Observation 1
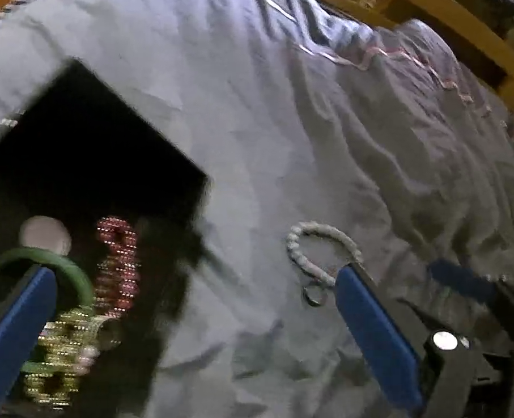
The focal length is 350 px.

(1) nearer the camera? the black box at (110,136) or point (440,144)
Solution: the black box at (110,136)
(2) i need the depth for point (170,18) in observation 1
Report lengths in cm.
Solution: around 31.1 cm
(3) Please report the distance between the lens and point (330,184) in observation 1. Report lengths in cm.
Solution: around 34.3 cm
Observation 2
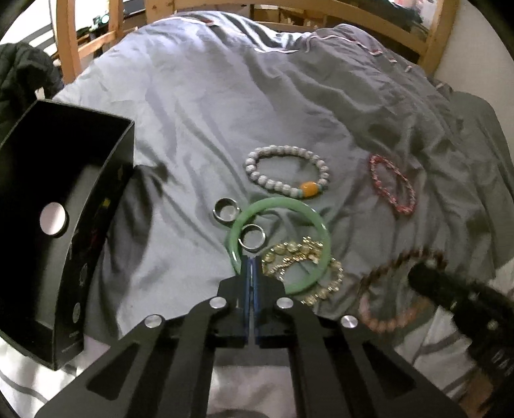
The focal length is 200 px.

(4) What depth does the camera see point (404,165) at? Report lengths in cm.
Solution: around 19.3 cm
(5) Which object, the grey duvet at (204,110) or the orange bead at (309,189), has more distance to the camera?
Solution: the grey duvet
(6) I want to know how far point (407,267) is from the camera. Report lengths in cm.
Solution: around 14.0 cm
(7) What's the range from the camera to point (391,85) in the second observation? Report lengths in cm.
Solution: around 22.7 cm
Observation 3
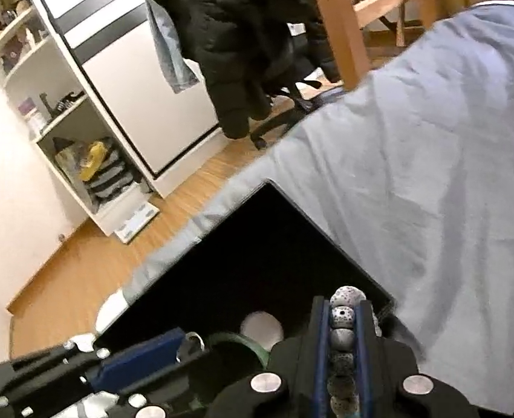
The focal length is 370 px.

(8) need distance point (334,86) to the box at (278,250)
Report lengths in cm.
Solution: around 161.2 cm
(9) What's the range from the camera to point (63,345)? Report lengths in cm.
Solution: around 17.7 cm
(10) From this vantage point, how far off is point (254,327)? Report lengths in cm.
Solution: around 26.9 cm
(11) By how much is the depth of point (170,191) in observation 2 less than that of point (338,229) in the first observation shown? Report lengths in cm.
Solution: 17.1 cm
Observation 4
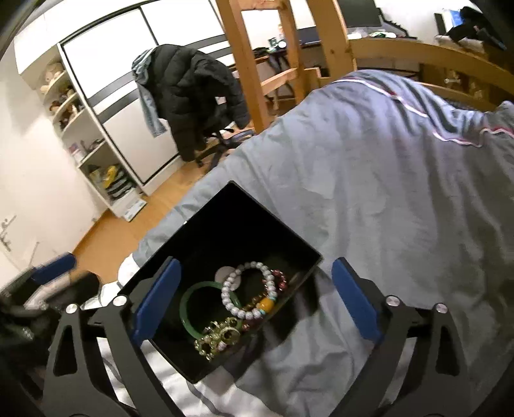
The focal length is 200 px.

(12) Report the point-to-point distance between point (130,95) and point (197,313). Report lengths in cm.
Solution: around 197.0 cm
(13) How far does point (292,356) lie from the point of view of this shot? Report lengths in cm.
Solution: around 13.7 cm
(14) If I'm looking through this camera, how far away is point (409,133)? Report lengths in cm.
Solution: around 24.8 cm
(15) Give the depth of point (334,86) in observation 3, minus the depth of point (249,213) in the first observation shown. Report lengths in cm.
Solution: 144.2 cm
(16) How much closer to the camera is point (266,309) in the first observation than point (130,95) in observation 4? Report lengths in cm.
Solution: 110.7 cm
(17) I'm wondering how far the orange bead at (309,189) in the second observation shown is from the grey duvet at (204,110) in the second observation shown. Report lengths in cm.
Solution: around 14.0 cm
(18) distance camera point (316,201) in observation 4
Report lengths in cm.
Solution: around 23.6 cm
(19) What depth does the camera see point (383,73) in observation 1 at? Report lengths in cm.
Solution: around 44.7 cm
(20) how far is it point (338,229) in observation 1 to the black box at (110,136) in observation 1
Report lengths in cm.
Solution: around 21.5 cm
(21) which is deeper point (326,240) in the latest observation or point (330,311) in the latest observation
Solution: point (326,240) in the latest observation
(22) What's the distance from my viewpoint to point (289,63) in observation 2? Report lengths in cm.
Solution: around 30.1 cm
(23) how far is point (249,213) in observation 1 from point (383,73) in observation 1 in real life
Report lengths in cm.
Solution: around 31.5 cm
